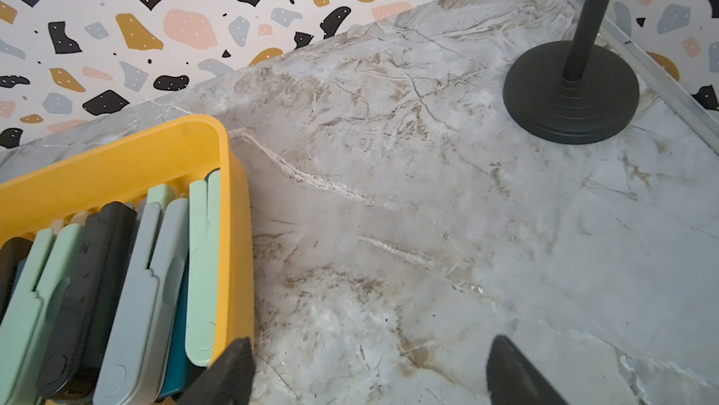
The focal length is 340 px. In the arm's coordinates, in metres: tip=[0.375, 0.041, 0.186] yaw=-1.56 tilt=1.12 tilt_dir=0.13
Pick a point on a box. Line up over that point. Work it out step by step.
Box: at (77, 182)
Spot straight below the gripper: (430, 401)
Gap right in the image ~ -0.330 m
Gap up in the image ~ 0.169 m
Image right, in the arm's axes = (cos(yaw), sin(yaw)) = (cos(-1.56), sin(-1.56)) = (0.011, -1.000)
Image up, in the arm's axes = (-sin(yaw), cos(yaw)) = (1.000, 0.011)
Move = gap right * image right + gap up * image up = -0.330 * (0.011, -1.000) + 0.169 * (1.000, 0.011) = (0.165, 0.332) m
Target = tip + move = (0.375, 0.041) + (0.165, 0.332) = (0.540, 0.373) m
Length of the move = sqrt(0.165**2 + 0.332**2) = 0.371 m
Lined up before moving (within 0.02 m)? 0.371 >= 0.02, so no
